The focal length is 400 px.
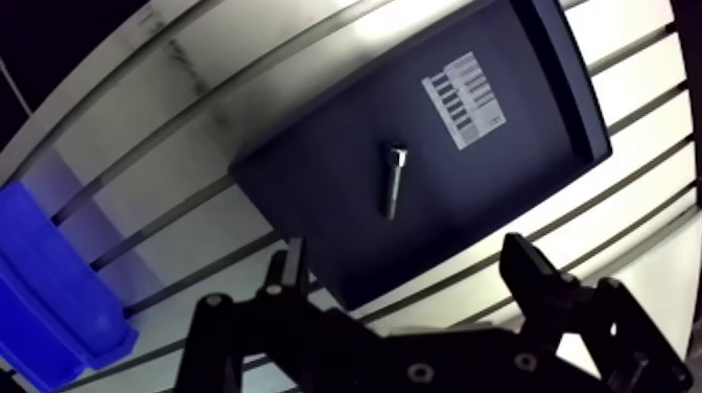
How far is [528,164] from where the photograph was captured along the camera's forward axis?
0.796 feet

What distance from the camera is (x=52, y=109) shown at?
0.224 m

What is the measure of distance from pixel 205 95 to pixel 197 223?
8.8 cm

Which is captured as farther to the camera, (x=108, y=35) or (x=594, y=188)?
(x=594, y=188)

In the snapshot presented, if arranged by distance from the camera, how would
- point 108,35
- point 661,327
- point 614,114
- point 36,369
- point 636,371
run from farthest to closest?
point 661,327, point 36,369, point 614,114, point 108,35, point 636,371

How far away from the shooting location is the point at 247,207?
26.1 centimetres

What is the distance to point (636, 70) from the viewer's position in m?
0.220

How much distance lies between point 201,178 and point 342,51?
0.119 m

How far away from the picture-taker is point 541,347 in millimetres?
83

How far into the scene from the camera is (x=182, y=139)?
0.238 meters

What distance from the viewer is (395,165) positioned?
0.231m

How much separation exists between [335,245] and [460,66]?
0.455 ft

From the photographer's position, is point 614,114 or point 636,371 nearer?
point 636,371

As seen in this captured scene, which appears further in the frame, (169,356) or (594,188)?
(169,356)

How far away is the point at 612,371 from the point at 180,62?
25.7 centimetres

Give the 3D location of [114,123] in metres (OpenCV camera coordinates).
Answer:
(-0.146, -0.051, 0.232)

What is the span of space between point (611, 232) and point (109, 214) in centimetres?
39.9

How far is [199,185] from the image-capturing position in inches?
9.91

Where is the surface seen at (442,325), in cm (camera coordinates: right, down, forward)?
(8.8, 10.3, 31.2)

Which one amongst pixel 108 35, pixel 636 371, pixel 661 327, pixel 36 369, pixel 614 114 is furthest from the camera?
pixel 661 327

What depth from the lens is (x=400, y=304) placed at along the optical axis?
30.5cm

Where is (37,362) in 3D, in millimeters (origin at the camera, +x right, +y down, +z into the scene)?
(-265, 143, 261)

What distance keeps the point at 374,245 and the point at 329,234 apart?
31 millimetres
